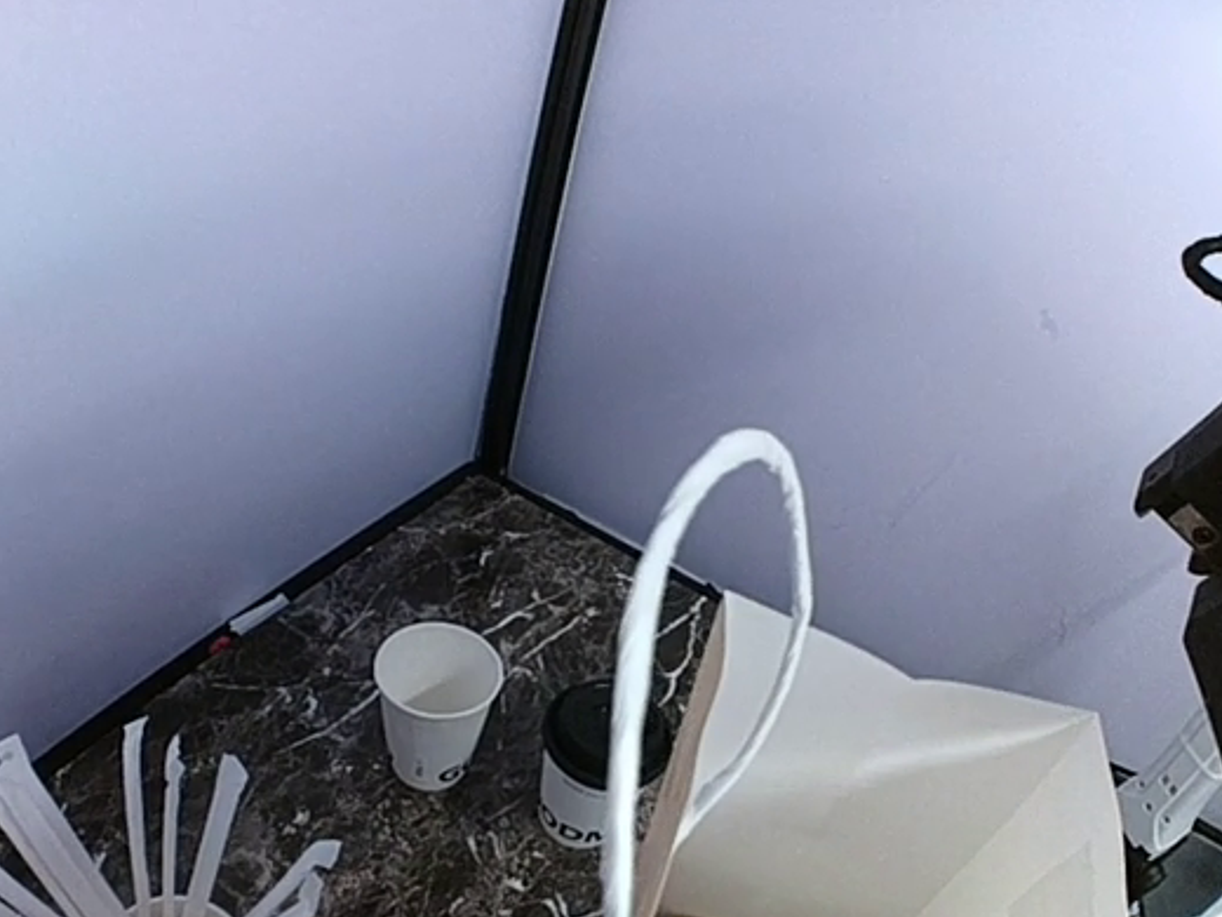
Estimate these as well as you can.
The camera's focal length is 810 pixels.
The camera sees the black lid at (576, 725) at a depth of 520 mm.
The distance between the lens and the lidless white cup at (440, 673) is 561 mm.
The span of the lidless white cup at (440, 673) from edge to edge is 79 mm.
